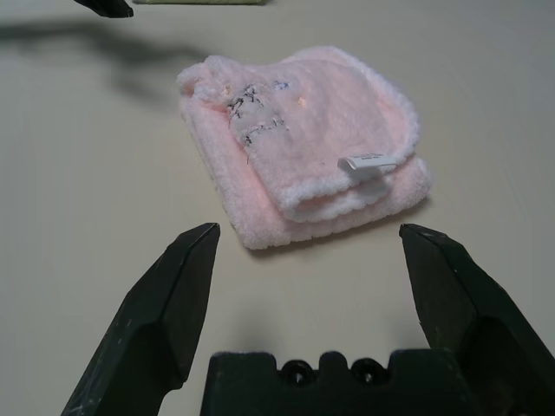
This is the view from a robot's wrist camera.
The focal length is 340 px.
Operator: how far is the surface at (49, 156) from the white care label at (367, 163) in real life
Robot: 7.8 inches
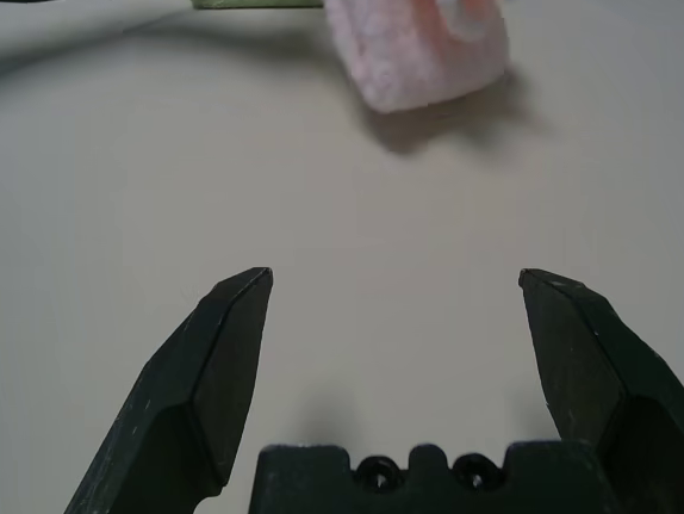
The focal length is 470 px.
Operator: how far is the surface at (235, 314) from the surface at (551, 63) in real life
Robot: 14.5 inches
